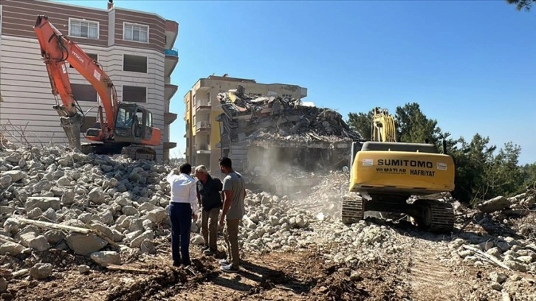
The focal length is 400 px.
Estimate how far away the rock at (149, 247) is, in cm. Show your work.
Opposite edges: (139, 248), (156, 248)
True size ≈ 25.2 cm
Apparent size = 156 - 139 = 17 px
Distance from the camera = focal length · true size / apparent size = 400 · 25.2 / 17 = 592.9 cm
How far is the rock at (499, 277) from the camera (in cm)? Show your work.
Opposite edges: (489, 274), (505, 280)
True size ≈ 22.8 cm
Apparent size = √((505 - 489)² + (280 - 274)²) = 17 px
Distance from the camera = focal length · true size / apparent size = 400 · 22.8 / 17 = 536.5 cm
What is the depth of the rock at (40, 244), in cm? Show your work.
Opposite edges: (28, 245), (50, 245)
True size ≈ 29.9 cm
Apparent size = 50 - 28 = 22 px
Distance from the camera = focal length · true size / apparent size = 400 · 29.9 / 22 = 543.6 cm
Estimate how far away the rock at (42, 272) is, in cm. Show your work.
Opposite edges: (29, 271), (52, 271)
True size ≈ 29.5 cm
Apparent size = 52 - 29 = 23 px
Distance from the camera = focal length · true size / apparent size = 400 · 29.5 / 23 = 513.0 cm
